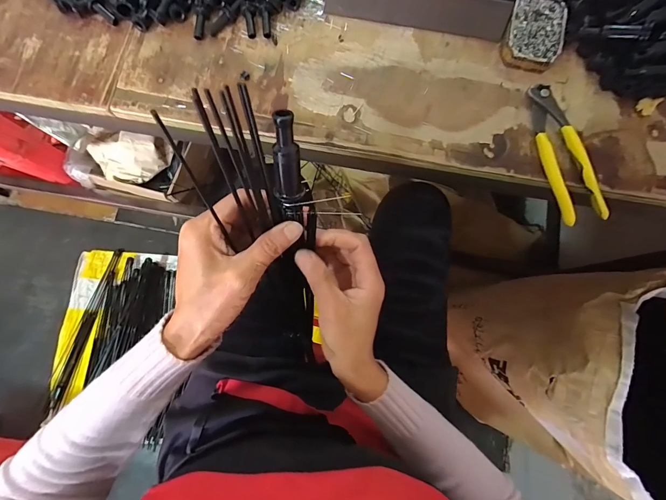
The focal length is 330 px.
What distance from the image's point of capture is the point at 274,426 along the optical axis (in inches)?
15.66

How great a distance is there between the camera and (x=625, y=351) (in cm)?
45.3

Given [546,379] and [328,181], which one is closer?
[546,379]

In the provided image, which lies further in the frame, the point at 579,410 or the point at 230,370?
the point at 579,410

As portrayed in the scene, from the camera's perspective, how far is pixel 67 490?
281mm

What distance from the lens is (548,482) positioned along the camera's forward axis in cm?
77.9

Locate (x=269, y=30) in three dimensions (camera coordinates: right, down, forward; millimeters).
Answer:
(-76, -264, 398)

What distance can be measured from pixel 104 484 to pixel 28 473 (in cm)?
6.7

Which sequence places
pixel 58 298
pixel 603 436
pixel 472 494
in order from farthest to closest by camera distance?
pixel 58 298 > pixel 603 436 > pixel 472 494

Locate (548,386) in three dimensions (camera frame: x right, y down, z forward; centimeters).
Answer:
(33.6, 21.2, 51.5)

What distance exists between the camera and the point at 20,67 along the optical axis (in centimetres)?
38.9

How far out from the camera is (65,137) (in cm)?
65.1

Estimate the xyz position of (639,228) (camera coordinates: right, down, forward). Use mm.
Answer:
(601, -43, 648)

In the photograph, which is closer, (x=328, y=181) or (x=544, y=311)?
(x=544, y=311)

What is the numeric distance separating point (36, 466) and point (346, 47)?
0.511m

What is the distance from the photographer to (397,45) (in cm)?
40.1

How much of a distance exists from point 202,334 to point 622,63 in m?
0.510

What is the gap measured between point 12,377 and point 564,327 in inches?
59.24

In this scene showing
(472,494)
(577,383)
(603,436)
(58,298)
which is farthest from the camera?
(58,298)

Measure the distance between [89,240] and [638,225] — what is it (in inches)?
58.58

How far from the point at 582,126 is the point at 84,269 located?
1281mm

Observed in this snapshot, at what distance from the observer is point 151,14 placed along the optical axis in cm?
39.3

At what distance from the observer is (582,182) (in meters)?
0.361
